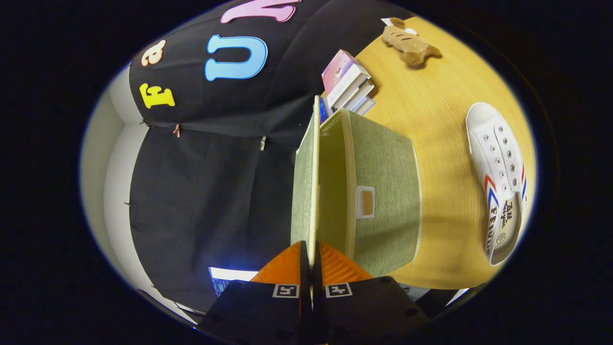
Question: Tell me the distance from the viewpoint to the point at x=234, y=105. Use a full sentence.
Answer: The point at x=234, y=105 sits 774 mm from the camera.

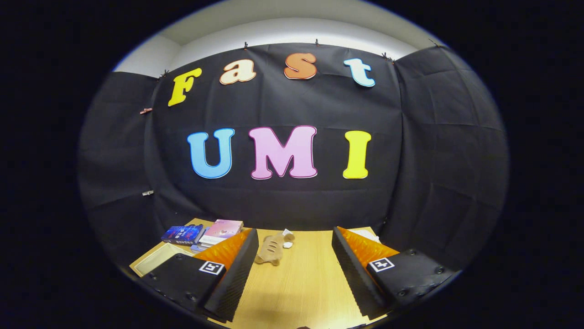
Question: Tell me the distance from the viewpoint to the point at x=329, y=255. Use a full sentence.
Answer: The point at x=329, y=255 sits 552 mm from the camera.

